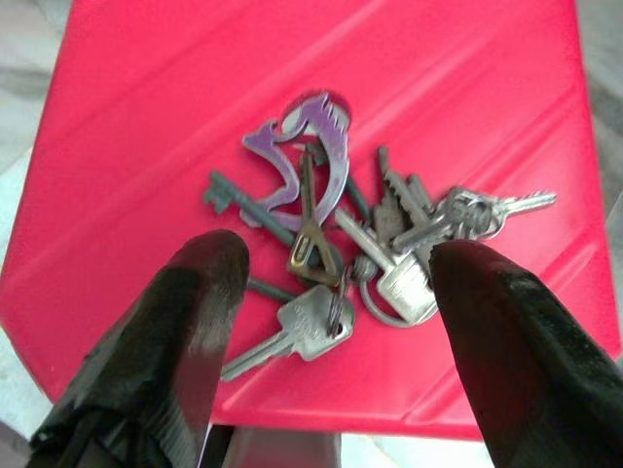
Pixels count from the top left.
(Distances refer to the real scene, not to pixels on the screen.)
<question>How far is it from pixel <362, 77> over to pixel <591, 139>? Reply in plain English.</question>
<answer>approx 10.5 cm</answer>
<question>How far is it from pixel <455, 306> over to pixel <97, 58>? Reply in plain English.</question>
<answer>approx 18.4 cm</answer>
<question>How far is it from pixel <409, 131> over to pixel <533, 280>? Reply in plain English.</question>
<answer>approx 11.2 cm</answer>
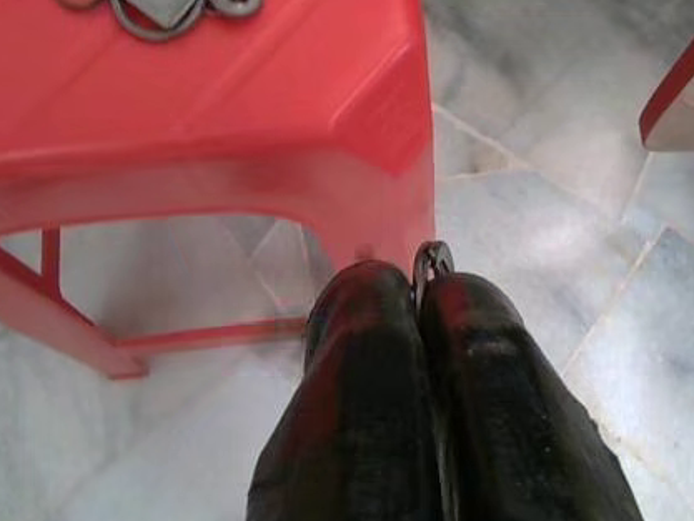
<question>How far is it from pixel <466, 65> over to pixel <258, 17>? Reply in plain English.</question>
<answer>approx 52.0 cm</answer>
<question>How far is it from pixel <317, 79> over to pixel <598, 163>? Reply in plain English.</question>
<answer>approx 52.8 cm</answer>
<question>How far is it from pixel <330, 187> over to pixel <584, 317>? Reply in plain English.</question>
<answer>approx 46.9 cm</answer>
